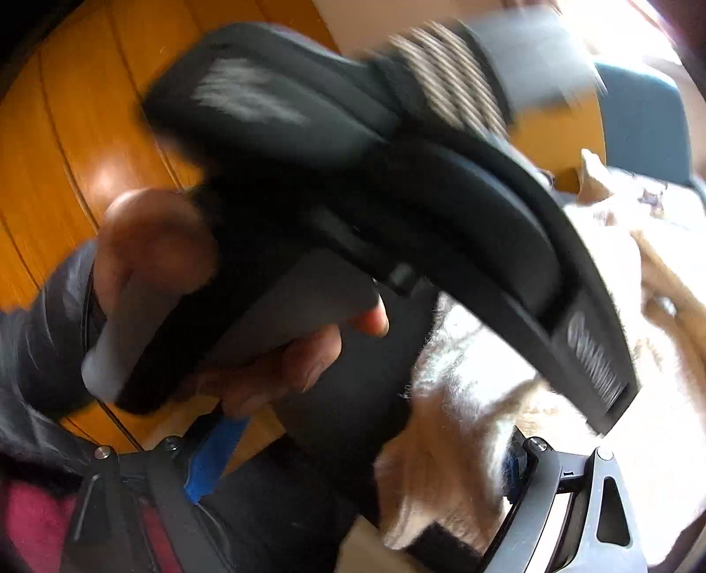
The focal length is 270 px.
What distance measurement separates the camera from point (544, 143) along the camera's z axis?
2.194ft

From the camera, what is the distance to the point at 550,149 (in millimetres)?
665

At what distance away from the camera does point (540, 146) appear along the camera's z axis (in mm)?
688

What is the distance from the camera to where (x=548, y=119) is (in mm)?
598
